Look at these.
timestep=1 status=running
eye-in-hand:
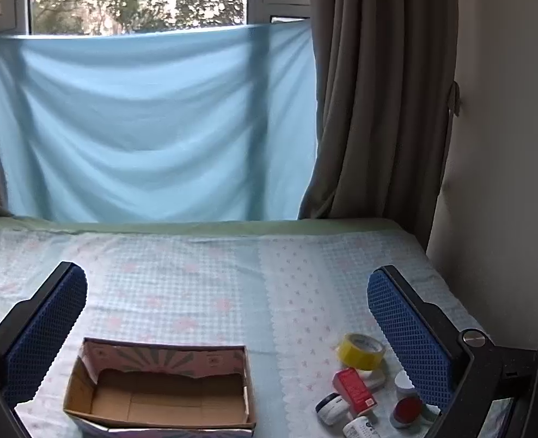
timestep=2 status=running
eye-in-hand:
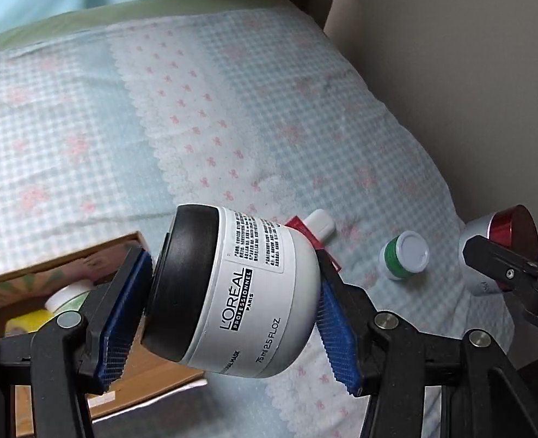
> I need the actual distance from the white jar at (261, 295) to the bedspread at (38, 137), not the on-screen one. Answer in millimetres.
509
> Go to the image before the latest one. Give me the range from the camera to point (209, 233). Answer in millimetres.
1040
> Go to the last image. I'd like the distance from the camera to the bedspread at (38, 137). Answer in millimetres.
423
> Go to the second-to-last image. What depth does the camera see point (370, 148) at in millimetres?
1037
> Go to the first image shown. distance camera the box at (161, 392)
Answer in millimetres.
575
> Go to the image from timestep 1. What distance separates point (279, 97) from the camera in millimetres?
1122
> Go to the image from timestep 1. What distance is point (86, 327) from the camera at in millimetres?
677
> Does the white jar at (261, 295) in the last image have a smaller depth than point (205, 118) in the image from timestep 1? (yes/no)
yes
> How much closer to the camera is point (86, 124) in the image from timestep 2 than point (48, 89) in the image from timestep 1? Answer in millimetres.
512
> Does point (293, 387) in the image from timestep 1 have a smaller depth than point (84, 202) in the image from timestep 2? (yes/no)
no
